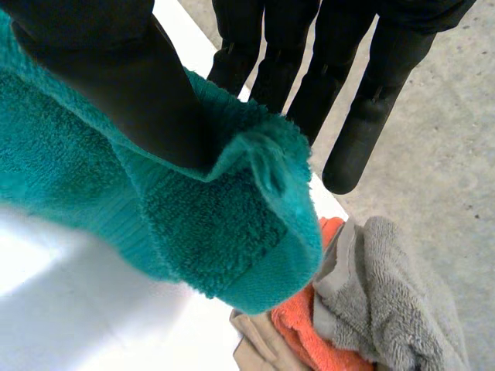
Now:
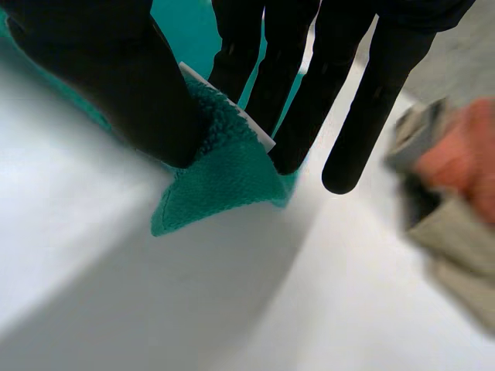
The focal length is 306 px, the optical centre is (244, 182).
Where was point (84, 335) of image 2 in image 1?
out of view
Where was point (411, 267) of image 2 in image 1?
[223, 346]
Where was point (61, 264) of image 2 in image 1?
out of view
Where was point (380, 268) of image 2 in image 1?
[198, 344]
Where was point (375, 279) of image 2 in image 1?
[189, 353]
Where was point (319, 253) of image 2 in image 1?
[153, 329]
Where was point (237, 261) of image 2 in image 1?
[83, 331]
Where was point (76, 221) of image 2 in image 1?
out of view
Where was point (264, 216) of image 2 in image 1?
[120, 295]
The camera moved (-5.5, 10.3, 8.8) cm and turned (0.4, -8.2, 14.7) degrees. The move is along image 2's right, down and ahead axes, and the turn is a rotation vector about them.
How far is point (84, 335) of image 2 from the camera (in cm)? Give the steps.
Match in image 1: out of view, so can't triangulate
Depth ≈ 12.5 cm
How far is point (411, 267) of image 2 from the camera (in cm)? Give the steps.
Match in image 1: (223, 346)
Lens distortion: small
With the camera's turn undone = (223, 346) rotated by (-0.4, 8.2, -14.7) degrees = (310, 345)
Shift in x = 310 - 411 = -101 px
Pixels from centre = 310 - 244 = 66 px
Depth = (focal length * move right - pixels from centre * move ahead) / shift = (306 * (-5.5) - 66 * 8.8) / (-101) = (-1683 - 580.8) / (-101) = -2263.8 / (-101) = 22.4 cm
